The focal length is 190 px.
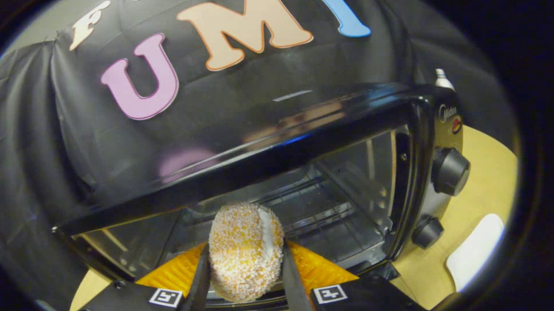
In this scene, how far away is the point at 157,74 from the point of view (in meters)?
0.446

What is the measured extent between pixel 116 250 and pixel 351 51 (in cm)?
77.1

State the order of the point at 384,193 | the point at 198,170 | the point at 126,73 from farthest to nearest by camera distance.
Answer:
the point at 126,73
the point at 384,193
the point at 198,170

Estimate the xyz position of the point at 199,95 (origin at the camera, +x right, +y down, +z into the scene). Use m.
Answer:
(-0.221, -0.210, 0.500)

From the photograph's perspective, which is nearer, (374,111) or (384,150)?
(374,111)

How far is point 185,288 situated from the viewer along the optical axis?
0.203 feet

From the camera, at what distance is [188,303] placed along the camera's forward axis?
0.050 meters

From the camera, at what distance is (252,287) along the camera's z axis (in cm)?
9.1

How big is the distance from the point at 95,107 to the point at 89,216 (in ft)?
2.258

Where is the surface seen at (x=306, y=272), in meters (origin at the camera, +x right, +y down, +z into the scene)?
(0.020, 0.075, 0.087)

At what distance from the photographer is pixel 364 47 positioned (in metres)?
0.506

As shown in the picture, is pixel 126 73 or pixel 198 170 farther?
pixel 126 73

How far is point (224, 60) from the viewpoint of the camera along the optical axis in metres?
0.470

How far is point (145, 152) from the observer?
0.530 m

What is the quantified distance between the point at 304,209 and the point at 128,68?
27.32 inches

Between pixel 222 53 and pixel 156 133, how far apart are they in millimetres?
360

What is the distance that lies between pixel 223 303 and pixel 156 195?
0.179 meters

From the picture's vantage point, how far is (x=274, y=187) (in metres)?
0.330

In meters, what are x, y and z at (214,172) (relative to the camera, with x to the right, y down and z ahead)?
(-0.025, 0.008, 0.073)

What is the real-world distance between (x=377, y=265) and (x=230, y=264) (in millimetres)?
156

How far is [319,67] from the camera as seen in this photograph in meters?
0.522

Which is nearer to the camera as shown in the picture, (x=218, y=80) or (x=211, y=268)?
(x=211, y=268)

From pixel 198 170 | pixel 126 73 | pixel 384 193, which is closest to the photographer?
pixel 198 170
